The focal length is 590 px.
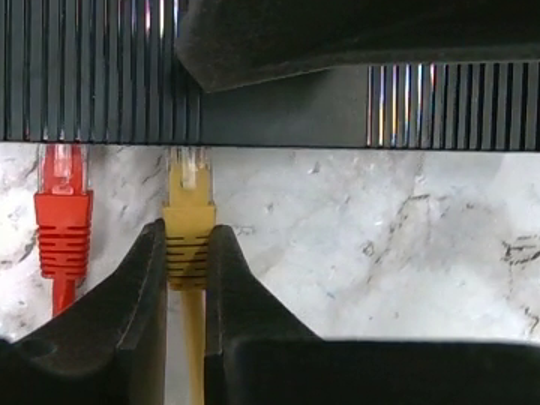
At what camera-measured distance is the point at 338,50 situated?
0.324ft

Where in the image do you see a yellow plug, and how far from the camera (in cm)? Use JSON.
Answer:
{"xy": [188, 212], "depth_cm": 14.1}

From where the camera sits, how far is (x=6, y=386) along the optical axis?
0.117 ft

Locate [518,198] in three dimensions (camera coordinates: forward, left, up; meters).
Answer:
(0.177, -0.072, 0.001)

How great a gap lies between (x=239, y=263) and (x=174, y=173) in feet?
0.12

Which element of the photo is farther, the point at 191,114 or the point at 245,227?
the point at 245,227

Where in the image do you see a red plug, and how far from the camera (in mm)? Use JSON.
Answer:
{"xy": [63, 206], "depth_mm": 136}

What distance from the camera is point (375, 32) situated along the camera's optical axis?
96 millimetres

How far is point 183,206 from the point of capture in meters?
0.14

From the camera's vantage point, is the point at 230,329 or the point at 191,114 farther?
the point at 191,114

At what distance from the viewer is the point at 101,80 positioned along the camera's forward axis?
0.12m

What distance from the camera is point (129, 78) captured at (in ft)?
0.41

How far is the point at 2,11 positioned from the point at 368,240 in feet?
0.36

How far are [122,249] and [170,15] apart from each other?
0.06m

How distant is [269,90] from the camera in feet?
0.44

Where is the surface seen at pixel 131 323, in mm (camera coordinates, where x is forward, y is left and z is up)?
(85, 20, -17)

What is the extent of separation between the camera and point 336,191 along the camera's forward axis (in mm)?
166

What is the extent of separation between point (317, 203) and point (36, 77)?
0.08m

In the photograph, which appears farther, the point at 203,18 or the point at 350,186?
the point at 350,186
